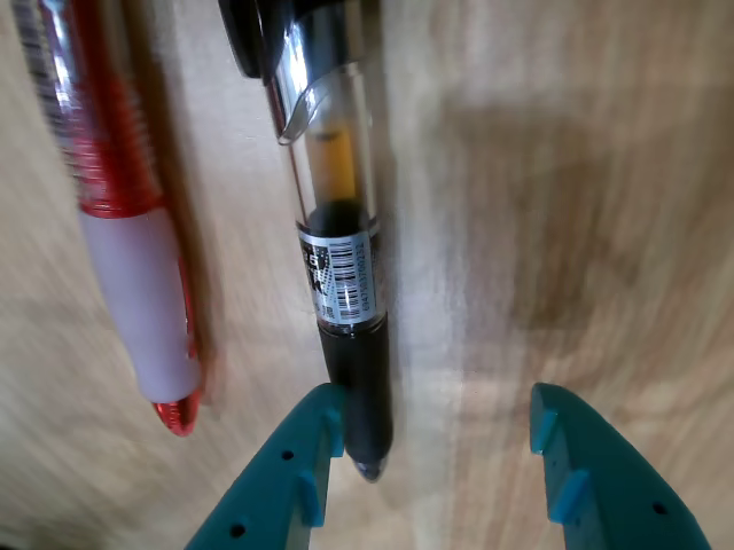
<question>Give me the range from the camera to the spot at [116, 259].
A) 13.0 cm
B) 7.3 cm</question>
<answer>A</answer>
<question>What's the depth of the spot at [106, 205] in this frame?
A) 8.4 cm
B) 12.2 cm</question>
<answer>B</answer>
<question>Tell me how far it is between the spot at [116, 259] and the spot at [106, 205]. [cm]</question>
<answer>1.8 cm.</answer>
